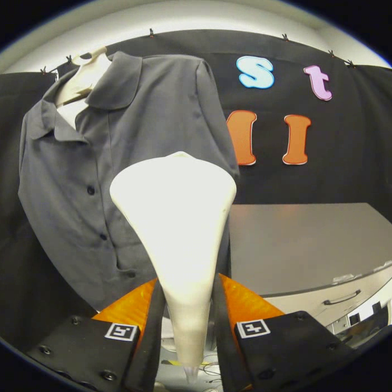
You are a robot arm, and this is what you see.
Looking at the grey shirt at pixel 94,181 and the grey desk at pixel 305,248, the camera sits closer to the grey shirt.
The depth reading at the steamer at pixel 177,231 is 12.4 centimeters.
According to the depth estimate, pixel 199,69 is 21.2 centimeters from the camera.
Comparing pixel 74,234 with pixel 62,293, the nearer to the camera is pixel 74,234.
